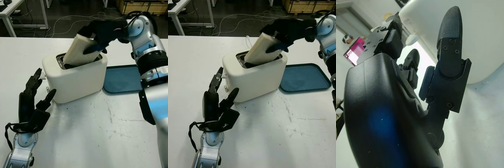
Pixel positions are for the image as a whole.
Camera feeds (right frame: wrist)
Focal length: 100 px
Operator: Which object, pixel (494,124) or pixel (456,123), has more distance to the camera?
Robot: pixel (456,123)
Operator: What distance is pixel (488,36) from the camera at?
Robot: 139 mm
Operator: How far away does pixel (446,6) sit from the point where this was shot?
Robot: 120 mm
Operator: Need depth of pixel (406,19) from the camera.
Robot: 137 mm
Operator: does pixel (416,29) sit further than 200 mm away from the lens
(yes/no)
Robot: no
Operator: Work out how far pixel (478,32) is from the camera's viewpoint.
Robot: 136 mm
